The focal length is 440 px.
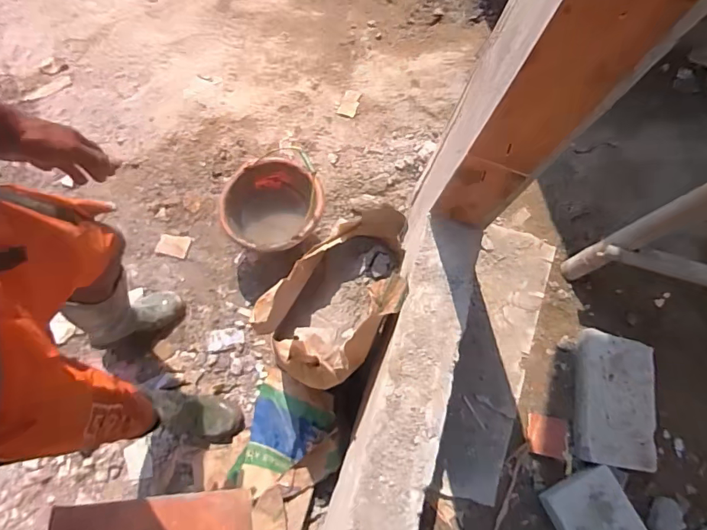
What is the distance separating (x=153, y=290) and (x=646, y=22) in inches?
50.94

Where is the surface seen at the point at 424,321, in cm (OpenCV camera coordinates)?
(14.3, 11.4, 88.8)

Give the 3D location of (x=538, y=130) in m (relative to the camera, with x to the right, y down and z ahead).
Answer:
(0.255, -0.185, 0.601)

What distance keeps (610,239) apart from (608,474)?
0.610 metres

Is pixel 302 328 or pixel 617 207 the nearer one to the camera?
pixel 302 328

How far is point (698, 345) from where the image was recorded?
51.27 inches

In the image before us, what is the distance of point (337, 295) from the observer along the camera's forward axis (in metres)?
0.944

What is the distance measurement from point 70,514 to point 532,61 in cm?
84.7

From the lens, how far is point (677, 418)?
4.049 feet

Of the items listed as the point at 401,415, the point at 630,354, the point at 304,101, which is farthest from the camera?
the point at 304,101

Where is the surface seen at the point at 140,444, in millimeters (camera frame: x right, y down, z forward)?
(-572, 483, 1179)

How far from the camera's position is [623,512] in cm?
110.8

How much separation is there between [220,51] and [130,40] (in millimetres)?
303

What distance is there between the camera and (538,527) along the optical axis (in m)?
1.150

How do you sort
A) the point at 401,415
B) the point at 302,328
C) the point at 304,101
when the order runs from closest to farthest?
1. the point at 401,415
2. the point at 302,328
3. the point at 304,101

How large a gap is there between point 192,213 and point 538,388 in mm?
1168

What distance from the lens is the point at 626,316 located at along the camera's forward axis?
50.85 inches

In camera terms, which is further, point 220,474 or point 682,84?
point 682,84

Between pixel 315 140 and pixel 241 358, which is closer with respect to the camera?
pixel 241 358

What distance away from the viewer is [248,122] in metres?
1.449

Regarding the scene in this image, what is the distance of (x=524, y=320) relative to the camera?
51.65 inches

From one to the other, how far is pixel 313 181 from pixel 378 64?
23.99 inches

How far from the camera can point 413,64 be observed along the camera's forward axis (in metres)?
1.549
